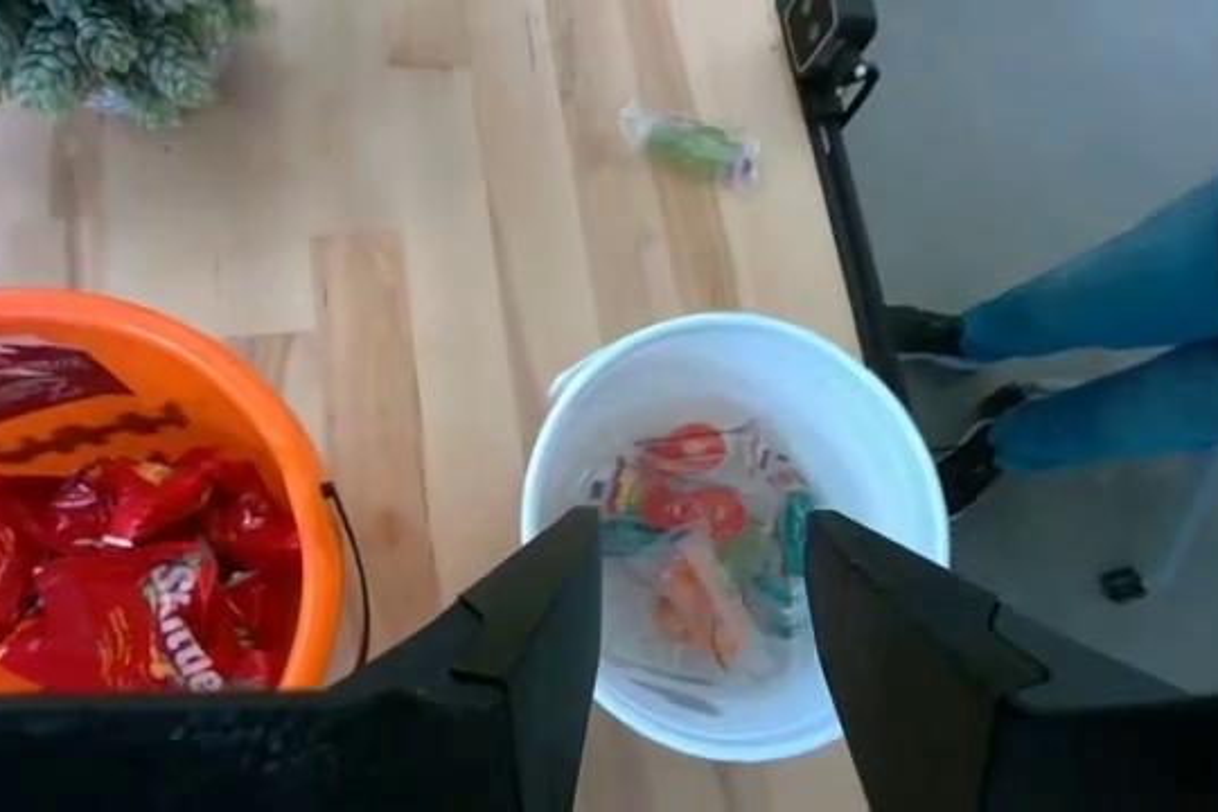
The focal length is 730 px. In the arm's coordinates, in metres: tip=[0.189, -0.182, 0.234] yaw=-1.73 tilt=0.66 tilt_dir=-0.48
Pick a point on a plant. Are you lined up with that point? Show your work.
Plant: at (34, 53)
Spot straight below the gripper: (542, 590)
Offset right in the image ≈ -0.193 m
Offset up in the image ≈ 0.180 m
Image right, in the arm's axes = (cos(yaw), sin(yaw)) = (cos(-1.73), sin(-1.73)) = (-0.159, -0.987)
Image up, in the arm's axes = (-sin(yaw), cos(yaw)) = (0.987, -0.159)
Move = offset right · image right + offset up · image up = -0.193 · (-0.159, -0.987) + 0.180 · (0.987, -0.159) = (0.208, 0.162) m
Target = tip + move = (0.189, -0.182) + (0.208, 0.162) = (0.397, -0.020) m
Length of the move = √(0.208² + 0.162²) = 0.264 m
Lined up (within 0.02 m)? 0.264 ≥ 0.02, so no
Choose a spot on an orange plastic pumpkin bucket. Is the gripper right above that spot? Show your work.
Orange plastic pumpkin bucket: at (64, 375)
Spot straight below the gripper: (542, 590)
Offset right in the image ≈ -0.161 m
Offset up in the image ≈ 0.062 m
Image right, in the arm's axes = (cos(yaw), sin(yaw)) = (cos(-1.73), sin(-1.73)) = (-0.159, -0.987)
Image up, in the arm's axes = (-sin(yaw), cos(yaw)) = (0.987, -0.159)
Move = offset right · image right + offset up · image up = -0.161 · (-0.159, -0.987) + 0.062 · (0.987, -0.159) = (0.087, 0.149) m
Target = tip + move = (0.189, -0.182) + (0.087, 0.149) = (0.276, -0.033) m
Length of the move = √(0.087² + 0.149²) = 0.173 m
Lined up (within 0.02 m)? 0.173 ≥ 0.02, so no
